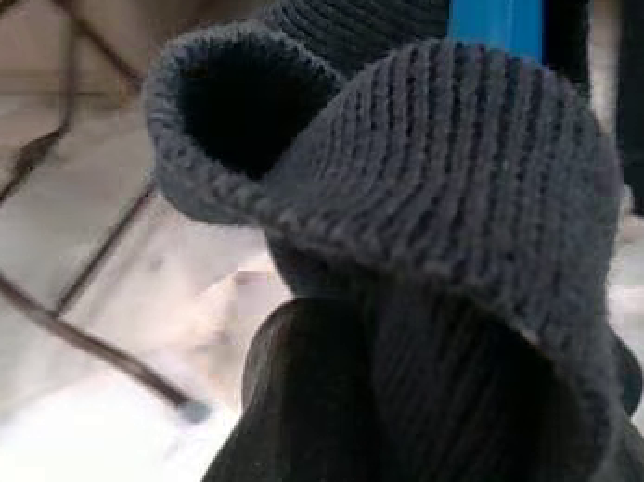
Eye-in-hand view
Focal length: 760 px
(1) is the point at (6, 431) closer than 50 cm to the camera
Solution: no
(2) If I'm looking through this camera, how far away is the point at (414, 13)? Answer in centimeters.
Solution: 9.3 cm
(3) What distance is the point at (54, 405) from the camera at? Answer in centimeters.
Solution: 104.6 cm
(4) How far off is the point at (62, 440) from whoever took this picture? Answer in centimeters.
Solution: 100.0 cm
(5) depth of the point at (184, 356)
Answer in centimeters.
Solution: 105.9 cm
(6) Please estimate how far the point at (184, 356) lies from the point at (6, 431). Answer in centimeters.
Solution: 25.8 cm
